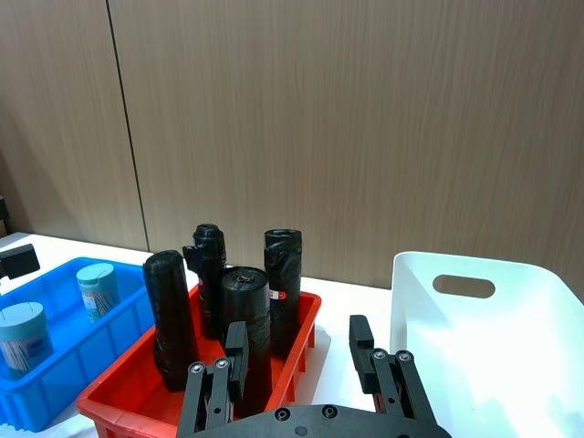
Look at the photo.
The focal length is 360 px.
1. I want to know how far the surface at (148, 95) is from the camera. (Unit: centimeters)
~63.4 cm
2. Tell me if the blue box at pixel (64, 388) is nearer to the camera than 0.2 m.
No
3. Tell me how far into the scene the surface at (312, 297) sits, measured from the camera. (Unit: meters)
~0.469 m
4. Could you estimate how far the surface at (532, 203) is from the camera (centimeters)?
~50.1 cm
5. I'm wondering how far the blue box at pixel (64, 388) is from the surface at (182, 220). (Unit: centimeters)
~36.7 cm
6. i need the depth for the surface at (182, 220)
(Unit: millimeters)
~700 mm
